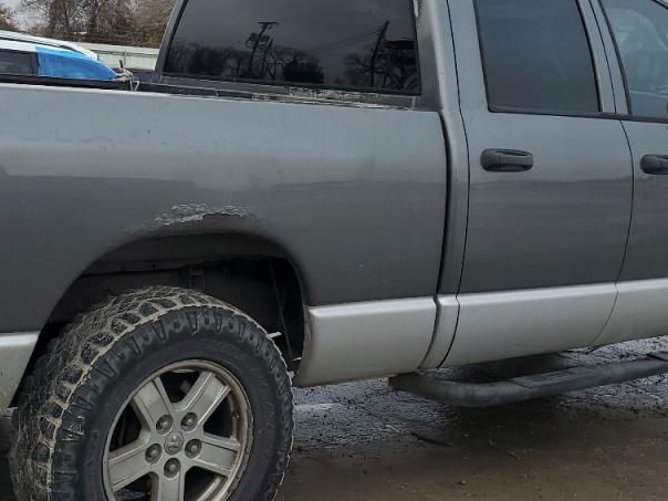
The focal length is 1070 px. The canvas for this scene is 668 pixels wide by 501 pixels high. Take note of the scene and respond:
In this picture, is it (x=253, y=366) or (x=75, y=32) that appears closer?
(x=253, y=366)

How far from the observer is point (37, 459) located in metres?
2.89

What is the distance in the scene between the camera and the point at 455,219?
3.58 m

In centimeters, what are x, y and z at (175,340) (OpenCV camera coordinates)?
(-45, 25, 302)

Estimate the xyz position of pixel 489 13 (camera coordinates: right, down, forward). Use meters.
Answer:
(0.55, -0.84, 3.84)

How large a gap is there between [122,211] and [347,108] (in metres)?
0.84

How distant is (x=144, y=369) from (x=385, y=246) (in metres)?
0.90

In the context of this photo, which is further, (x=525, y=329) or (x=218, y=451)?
(x=525, y=329)

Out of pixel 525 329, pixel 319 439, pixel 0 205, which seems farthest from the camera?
pixel 319 439

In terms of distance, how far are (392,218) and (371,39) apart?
2.49 feet

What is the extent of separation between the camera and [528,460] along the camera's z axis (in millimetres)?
4549

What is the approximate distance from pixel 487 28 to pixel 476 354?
3.79 feet

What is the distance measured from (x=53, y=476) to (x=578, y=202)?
2093 mm

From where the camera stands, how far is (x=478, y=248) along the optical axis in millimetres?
3666

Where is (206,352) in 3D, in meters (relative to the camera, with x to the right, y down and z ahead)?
(-0.37, 0.29, 3.10)

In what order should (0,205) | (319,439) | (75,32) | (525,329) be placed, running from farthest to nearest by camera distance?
(75,32) > (319,439) > (525,329) > (0,205)

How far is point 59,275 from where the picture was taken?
2.83 m

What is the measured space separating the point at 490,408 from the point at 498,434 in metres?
0.46

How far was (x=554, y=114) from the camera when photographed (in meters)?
3.93

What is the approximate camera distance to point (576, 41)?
412 centimetres

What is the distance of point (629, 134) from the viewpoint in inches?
163

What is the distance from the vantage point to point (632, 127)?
417 cm
